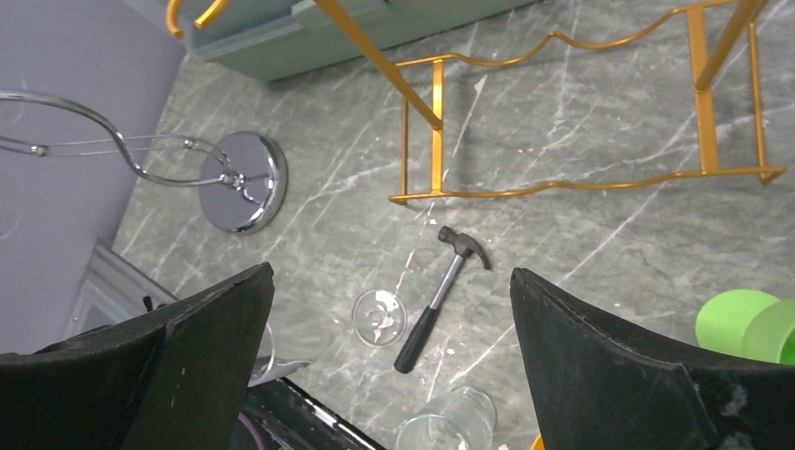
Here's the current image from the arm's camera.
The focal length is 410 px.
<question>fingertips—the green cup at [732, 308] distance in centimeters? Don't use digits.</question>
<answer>Thirty-five centimetres</answer>
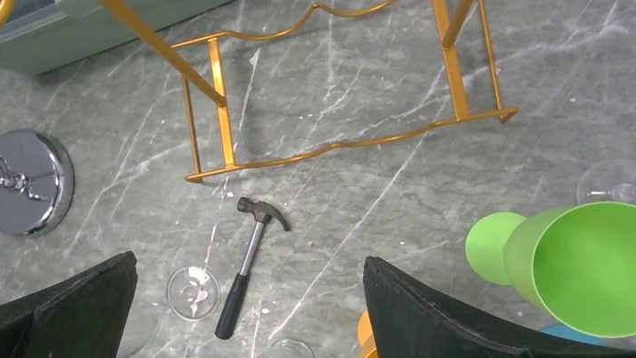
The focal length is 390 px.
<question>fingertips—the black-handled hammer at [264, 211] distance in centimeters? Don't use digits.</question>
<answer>Twenty-nine centimetres</answer>
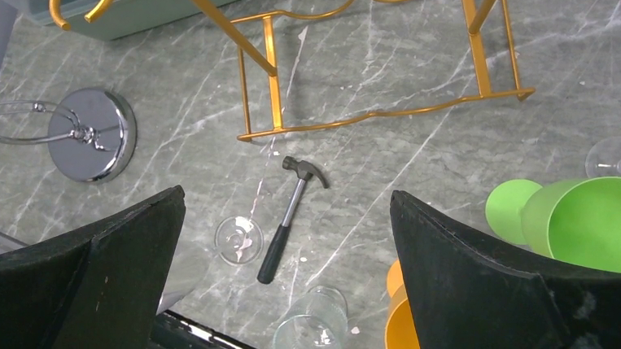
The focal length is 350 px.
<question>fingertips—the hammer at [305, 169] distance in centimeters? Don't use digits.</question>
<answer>Thirty centimetres</answer>
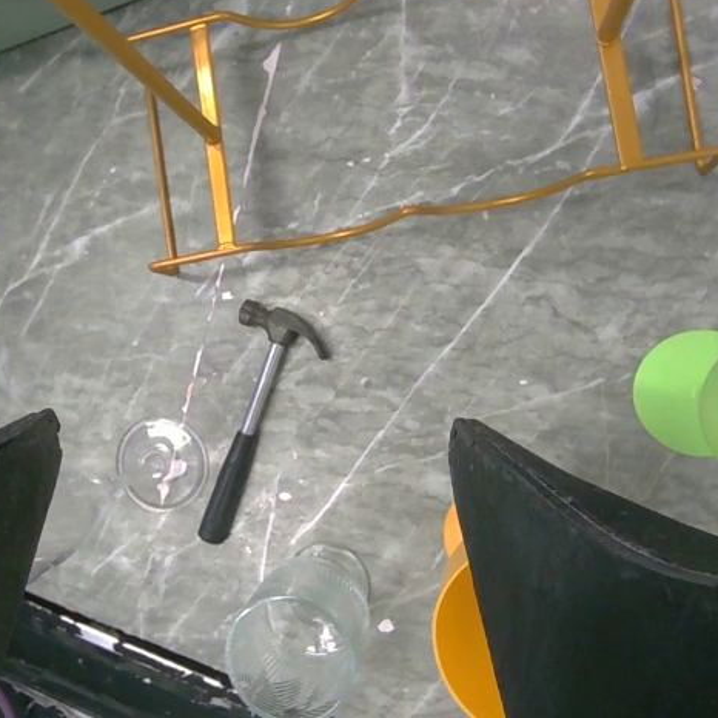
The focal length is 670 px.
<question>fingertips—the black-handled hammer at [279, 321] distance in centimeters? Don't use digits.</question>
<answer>Twenty-nine centimetres</answer>
